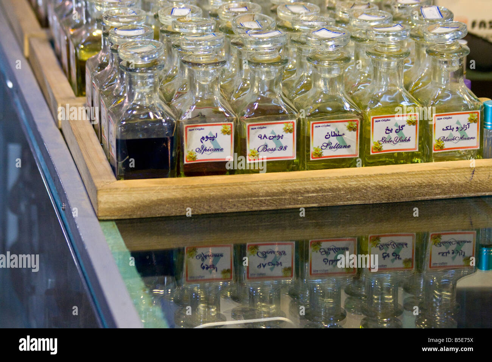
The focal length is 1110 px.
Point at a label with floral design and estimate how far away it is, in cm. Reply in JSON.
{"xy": [334, 139], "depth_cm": 120.8}
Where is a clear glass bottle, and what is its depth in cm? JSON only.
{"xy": [204, 110], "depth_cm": 118.6}
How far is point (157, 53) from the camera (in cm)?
117.5
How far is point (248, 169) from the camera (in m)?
1.21
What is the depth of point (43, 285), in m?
1.18
